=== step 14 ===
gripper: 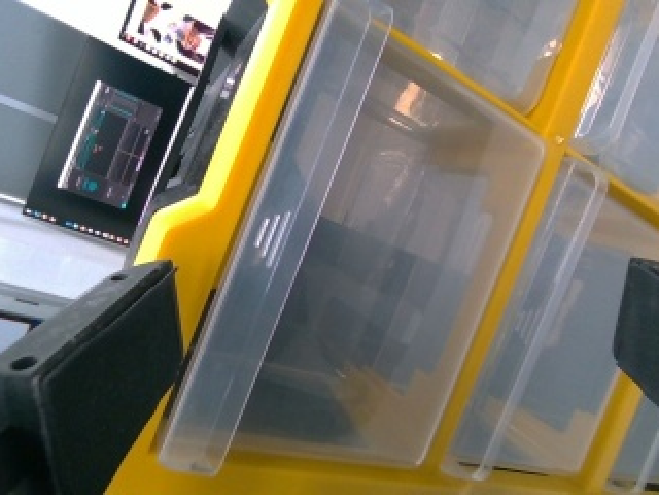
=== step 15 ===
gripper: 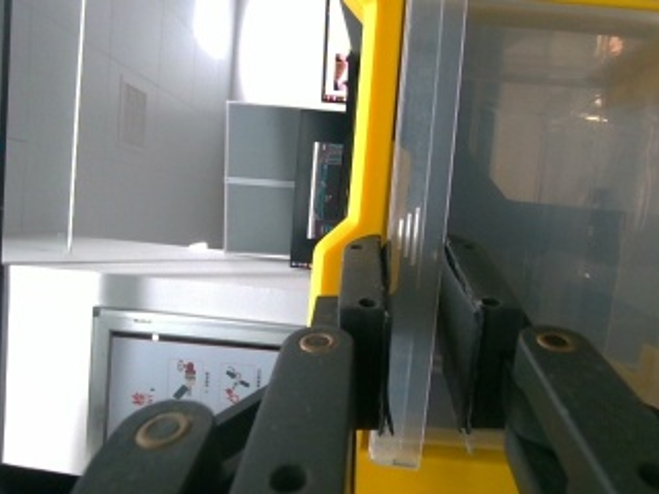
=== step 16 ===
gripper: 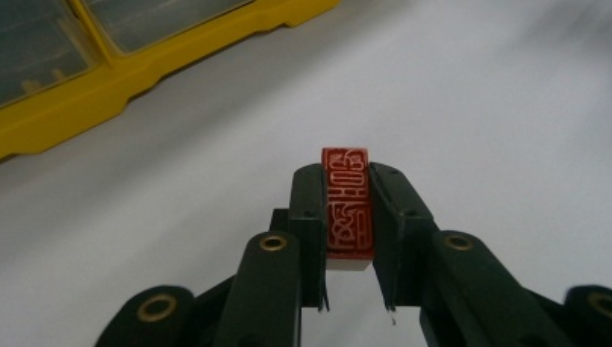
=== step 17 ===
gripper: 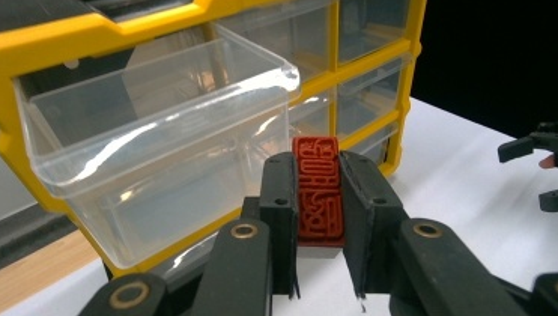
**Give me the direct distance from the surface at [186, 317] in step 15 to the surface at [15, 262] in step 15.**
56.1 centimetres.

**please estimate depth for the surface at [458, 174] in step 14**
13.3 centimetres.

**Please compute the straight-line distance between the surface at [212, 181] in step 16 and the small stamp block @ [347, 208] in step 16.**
11.0 centimetres.

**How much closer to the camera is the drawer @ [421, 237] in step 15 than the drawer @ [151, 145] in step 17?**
4.5 centimetres.

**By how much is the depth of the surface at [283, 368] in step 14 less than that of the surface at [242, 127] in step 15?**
171.6 centimetres.

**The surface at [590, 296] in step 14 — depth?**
17.2 centimetres.

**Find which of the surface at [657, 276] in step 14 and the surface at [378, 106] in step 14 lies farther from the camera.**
The surface at [378, 106] in step 14.

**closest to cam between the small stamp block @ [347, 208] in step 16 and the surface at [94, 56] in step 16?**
The small stamp block @ [347, 208] in step 16.

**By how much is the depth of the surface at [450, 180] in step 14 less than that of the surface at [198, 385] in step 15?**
122.4 centimetres.

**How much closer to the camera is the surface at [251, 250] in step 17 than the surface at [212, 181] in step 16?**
11.8 centimetres.

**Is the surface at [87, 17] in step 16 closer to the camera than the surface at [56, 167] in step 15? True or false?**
True.

